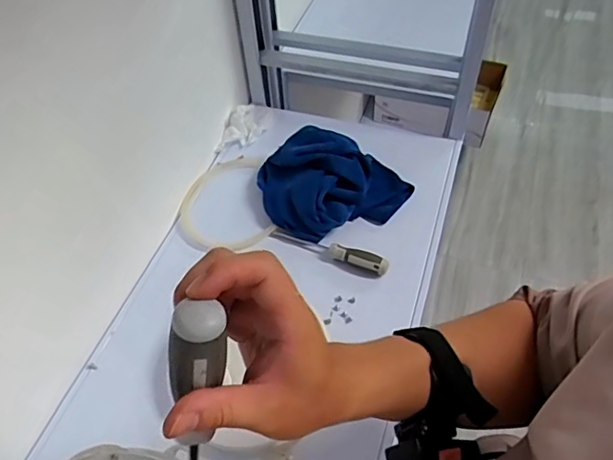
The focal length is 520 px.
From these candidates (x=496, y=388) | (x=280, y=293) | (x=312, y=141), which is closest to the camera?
(x=280, y=293)

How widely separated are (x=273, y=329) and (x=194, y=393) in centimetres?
5.3

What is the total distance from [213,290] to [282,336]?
4.9 centimetres

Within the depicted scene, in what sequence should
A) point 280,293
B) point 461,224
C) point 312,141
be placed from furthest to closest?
point 461,224
point 312,141
point 280,293

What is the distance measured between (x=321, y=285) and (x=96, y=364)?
334 millimetres

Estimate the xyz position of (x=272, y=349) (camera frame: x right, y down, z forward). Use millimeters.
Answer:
(-19, 67, 291)

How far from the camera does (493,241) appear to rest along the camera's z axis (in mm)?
2090

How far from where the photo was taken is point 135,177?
739mm

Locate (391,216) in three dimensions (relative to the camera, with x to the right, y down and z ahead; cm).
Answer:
(13.7, -2.1, 83.9)

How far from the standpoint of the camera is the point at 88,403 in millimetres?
681

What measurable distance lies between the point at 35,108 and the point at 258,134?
41.4 cm

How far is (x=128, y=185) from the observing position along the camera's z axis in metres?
0.728

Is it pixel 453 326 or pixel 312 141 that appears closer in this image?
pixel 453 326

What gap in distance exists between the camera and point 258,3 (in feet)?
3.044

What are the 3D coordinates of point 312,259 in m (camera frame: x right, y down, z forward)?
(0.010, 0.045, 0.792)

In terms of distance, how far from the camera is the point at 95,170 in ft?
2.286

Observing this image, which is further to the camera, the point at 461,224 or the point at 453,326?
the point at 461,224

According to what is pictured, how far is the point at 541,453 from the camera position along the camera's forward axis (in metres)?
0.303

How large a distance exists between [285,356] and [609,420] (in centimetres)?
17.7

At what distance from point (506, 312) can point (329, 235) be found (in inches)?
15.01

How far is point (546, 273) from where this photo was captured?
2.148 meters

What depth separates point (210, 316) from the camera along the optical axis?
0.263 meters

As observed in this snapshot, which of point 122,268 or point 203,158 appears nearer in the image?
point 122,268
